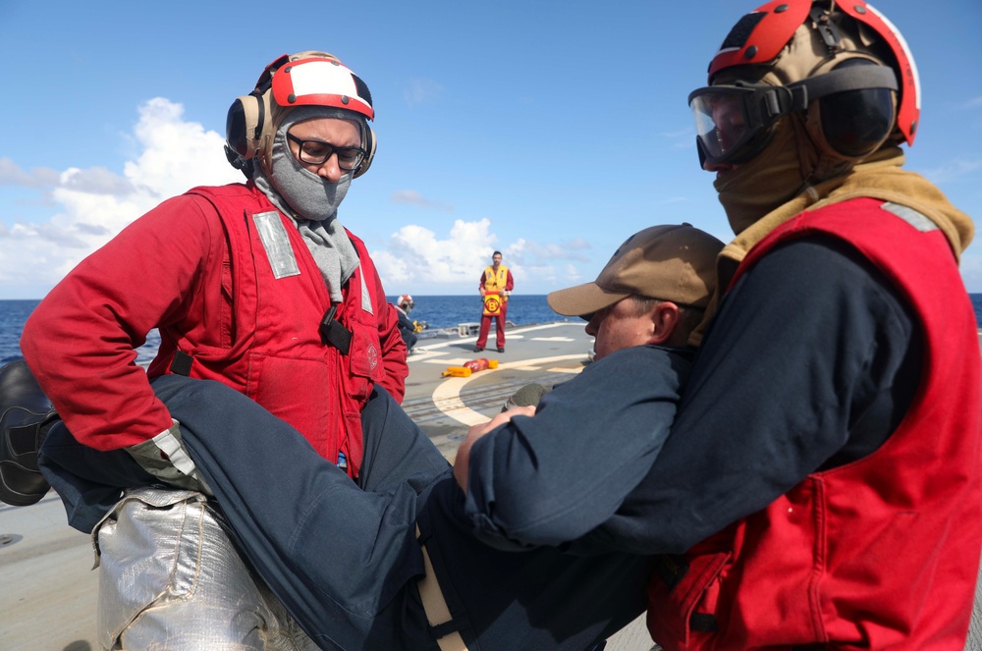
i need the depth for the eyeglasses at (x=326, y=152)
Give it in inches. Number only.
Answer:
51.5
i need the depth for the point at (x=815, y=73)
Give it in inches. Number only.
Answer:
33.0
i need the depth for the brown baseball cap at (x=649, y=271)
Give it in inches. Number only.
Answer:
37.2
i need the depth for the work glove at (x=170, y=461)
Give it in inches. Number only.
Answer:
41.2
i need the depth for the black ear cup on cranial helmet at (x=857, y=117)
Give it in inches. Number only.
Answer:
31.3
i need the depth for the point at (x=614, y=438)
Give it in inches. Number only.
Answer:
29.8
